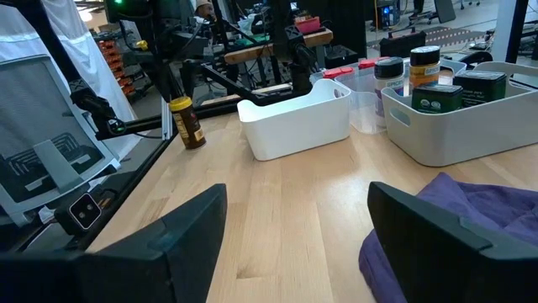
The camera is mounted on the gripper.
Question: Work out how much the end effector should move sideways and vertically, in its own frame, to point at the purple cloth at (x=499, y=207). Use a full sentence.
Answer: The in-plane displacement from the gripper axis to the purple cloth at (x=499, y=207) amounts to 23.1cm to the right and 9.8cm down.

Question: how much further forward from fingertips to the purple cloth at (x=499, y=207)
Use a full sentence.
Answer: The axial distance from the jaws to the purple cloth is 14.6cm.

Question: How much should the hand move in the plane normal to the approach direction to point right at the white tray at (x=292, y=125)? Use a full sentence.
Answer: The sideways and vertical offset from the gripper's axis to the white tray at (x=292, y=125) is 2.9cm to the right and 6.7cm down.

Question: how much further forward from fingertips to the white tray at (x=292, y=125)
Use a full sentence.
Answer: The axial distance from the jaws to the white tray at (x=292, y=125) is 35.2cm.

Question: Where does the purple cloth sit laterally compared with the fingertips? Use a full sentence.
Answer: Relative to the jaws, the side-to-side position of the purple cloth is 23.1cm to the right.

